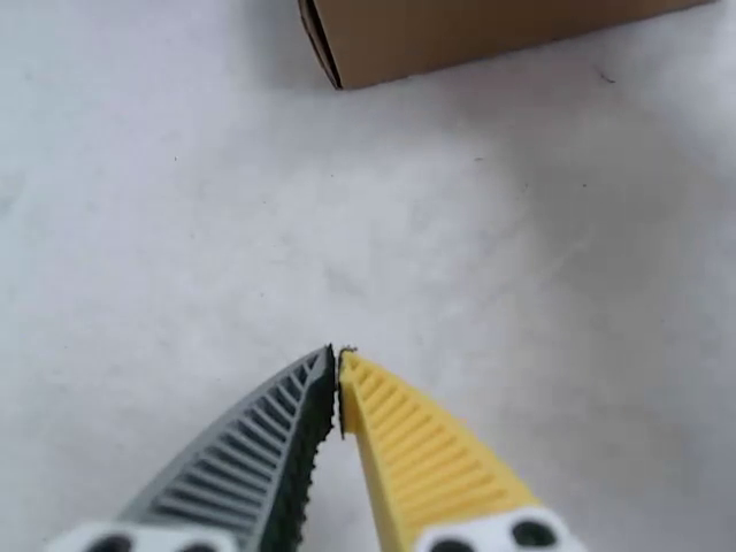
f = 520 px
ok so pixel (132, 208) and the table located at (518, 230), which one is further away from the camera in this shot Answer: Pixel (132, 208).
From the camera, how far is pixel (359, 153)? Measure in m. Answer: 0.198 m.
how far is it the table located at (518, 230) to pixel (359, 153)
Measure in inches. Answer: 2.6 in.
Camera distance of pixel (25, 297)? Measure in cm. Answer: 20.0 cm.
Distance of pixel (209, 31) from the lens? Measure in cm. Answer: 24.0 cm.
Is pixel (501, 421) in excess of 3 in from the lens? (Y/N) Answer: Y.
